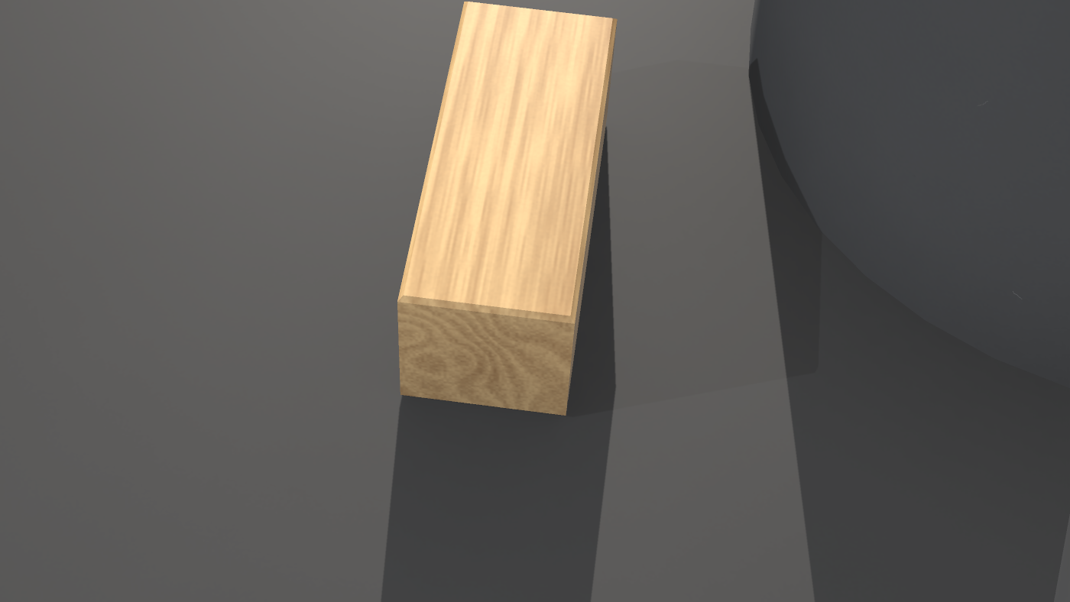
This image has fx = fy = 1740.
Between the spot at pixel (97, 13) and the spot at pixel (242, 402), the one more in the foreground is the spot at pixel (242, 402).
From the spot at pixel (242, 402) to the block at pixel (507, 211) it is 58 millimeters.
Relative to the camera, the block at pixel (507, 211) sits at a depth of 299 millimeters.
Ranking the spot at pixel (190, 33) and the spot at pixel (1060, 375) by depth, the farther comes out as the spot at pixel (190, 33).
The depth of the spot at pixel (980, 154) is 288 millimeters.
